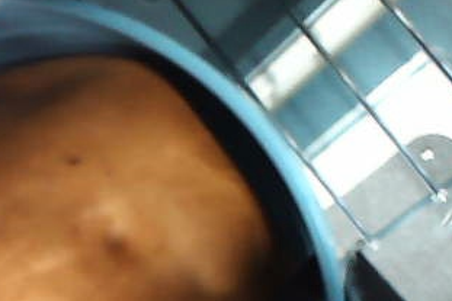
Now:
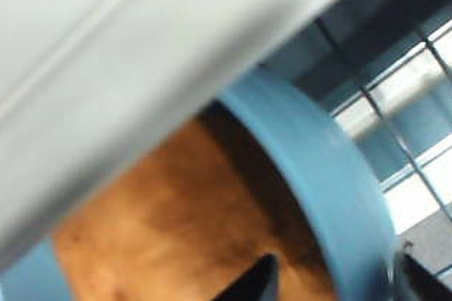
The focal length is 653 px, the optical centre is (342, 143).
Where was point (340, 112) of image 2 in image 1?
hidden
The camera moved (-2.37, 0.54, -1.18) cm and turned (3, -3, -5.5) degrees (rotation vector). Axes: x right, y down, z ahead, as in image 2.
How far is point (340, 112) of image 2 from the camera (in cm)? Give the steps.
Same point in image 1: hidden, so can't triangulate
Depth ~ 23.4 cm
